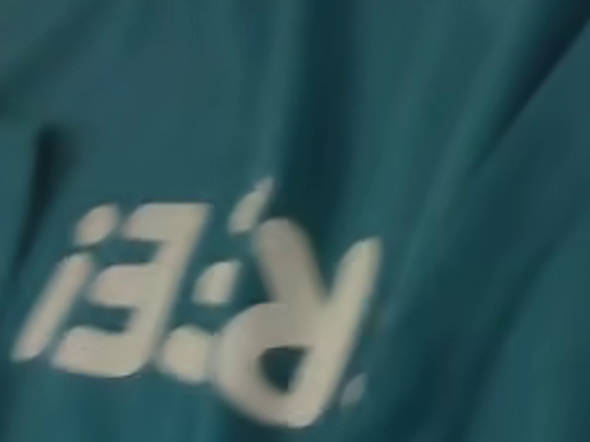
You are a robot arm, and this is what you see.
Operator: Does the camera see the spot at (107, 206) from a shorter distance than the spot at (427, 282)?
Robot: No
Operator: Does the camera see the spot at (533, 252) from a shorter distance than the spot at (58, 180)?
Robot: Yes
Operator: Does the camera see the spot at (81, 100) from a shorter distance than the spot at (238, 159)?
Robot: No
